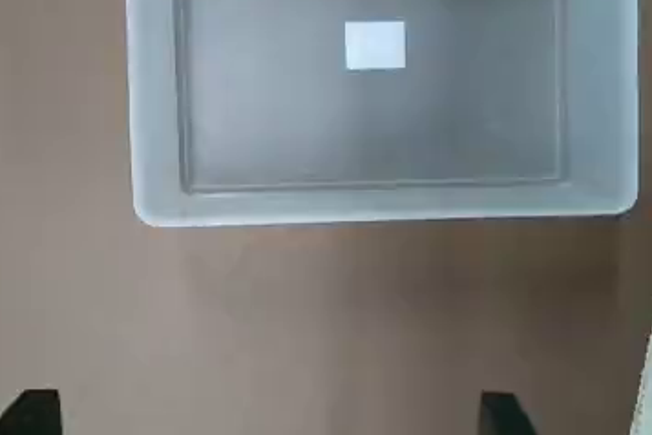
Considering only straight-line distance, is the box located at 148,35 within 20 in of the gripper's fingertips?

yes

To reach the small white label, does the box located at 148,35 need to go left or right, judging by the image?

right

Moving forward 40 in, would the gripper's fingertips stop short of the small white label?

no

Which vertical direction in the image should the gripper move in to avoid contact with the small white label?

down

